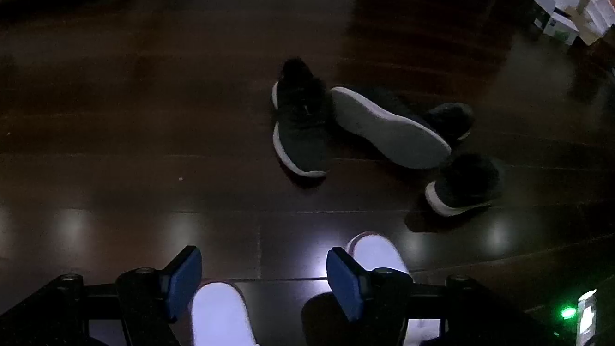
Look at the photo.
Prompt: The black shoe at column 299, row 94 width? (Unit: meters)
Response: 0.095 m

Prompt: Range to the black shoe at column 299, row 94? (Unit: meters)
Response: 0.657 m

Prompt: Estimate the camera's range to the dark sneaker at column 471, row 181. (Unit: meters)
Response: 0.564 m

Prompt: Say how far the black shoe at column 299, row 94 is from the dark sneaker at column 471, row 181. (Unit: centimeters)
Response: 37.1 cm

